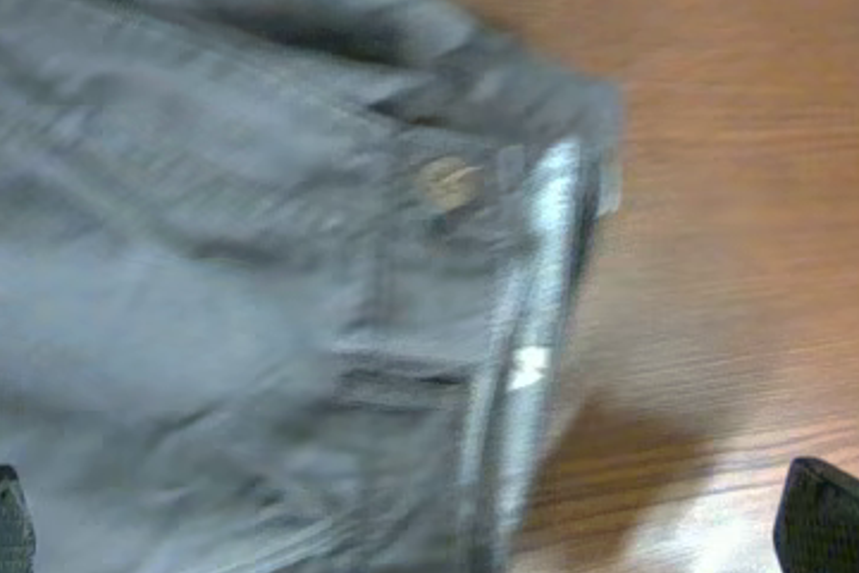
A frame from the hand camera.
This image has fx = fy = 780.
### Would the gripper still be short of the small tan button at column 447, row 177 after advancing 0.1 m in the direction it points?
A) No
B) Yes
B

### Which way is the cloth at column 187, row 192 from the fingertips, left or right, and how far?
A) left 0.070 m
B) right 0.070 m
A

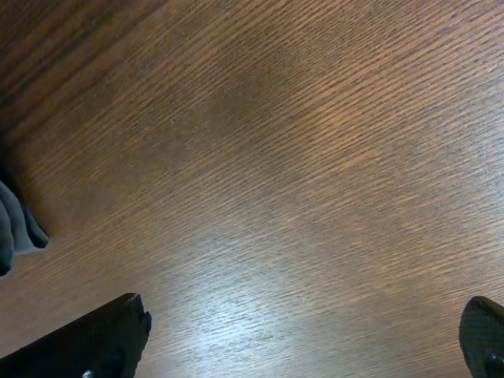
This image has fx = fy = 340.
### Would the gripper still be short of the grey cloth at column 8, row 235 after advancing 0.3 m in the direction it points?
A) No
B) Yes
A

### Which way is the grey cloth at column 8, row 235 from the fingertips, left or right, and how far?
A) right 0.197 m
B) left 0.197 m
B

